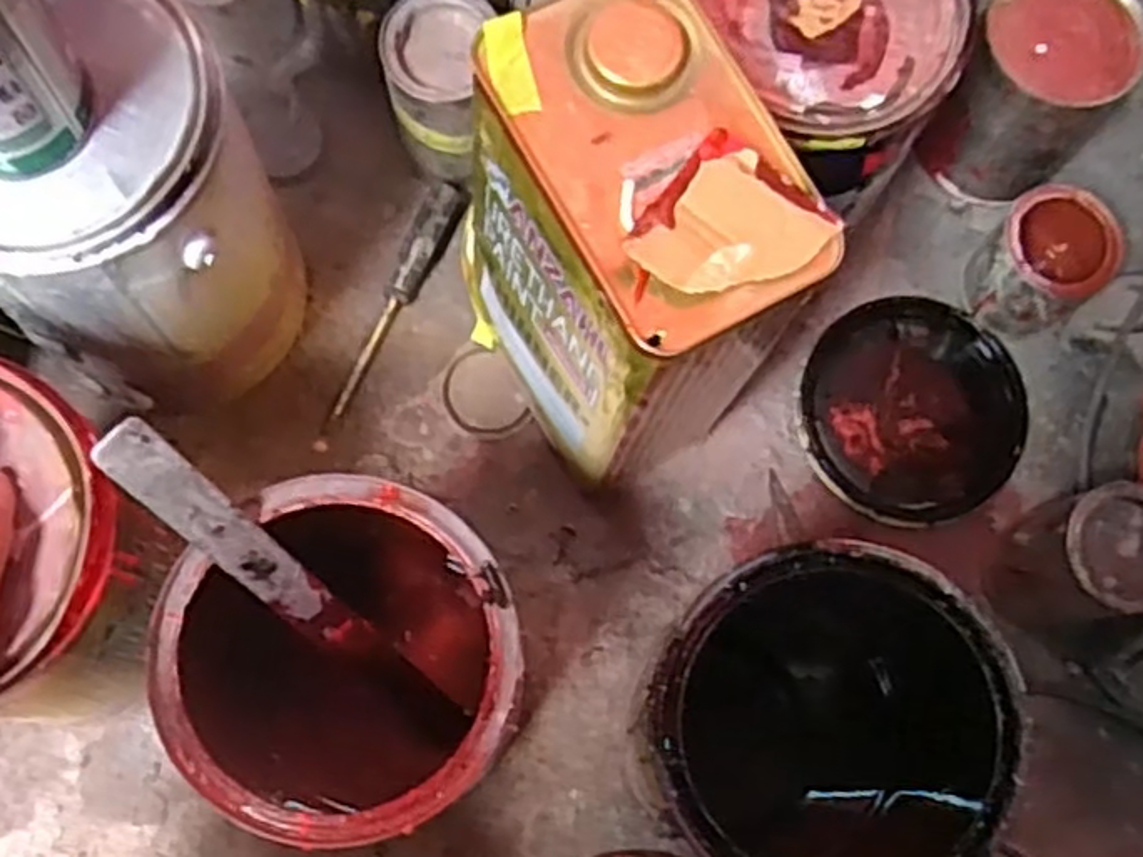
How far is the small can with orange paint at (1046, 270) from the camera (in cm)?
68.3
